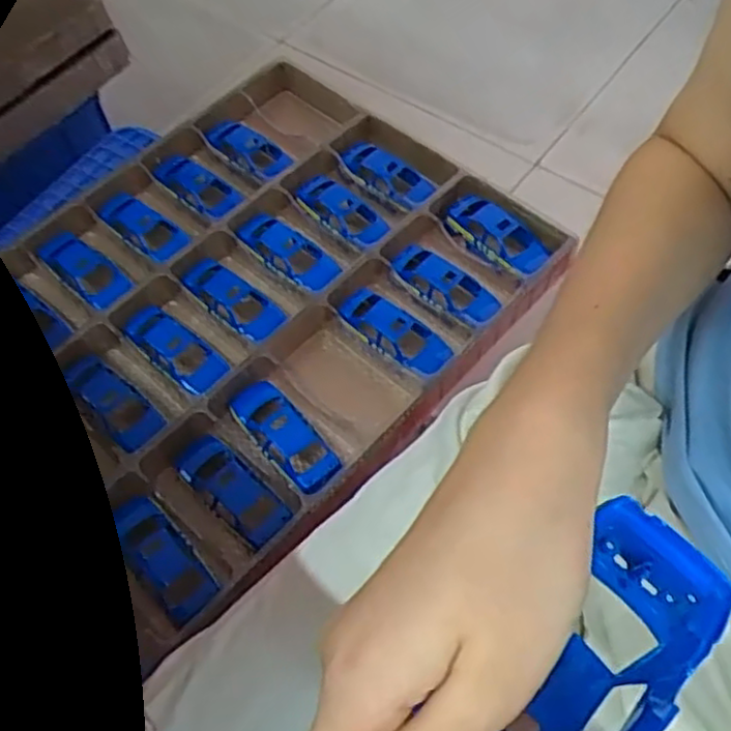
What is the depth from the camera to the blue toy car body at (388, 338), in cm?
74.3
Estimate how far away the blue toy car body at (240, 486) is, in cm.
66.7
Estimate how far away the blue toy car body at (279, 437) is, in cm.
68.7
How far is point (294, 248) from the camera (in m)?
0.783
